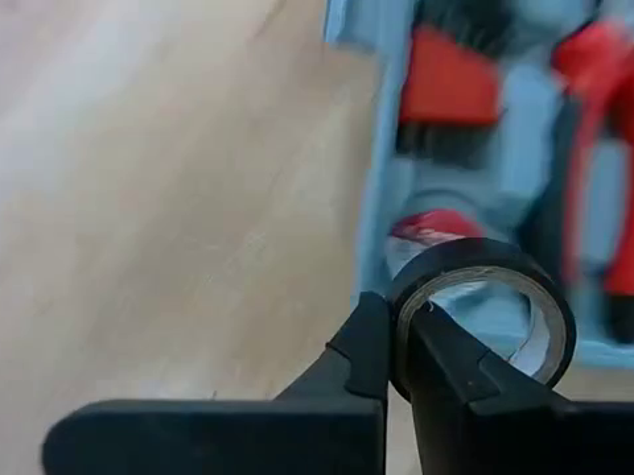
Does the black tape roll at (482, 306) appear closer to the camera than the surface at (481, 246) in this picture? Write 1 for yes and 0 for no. 0
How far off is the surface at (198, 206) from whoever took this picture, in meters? roughly 0.142m
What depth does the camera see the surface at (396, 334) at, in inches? roughly 3.5in
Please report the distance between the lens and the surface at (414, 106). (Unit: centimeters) roughly 13.2cm
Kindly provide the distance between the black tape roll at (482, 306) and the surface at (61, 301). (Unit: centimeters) roughly 13.1cm
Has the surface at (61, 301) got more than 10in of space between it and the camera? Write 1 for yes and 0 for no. 0
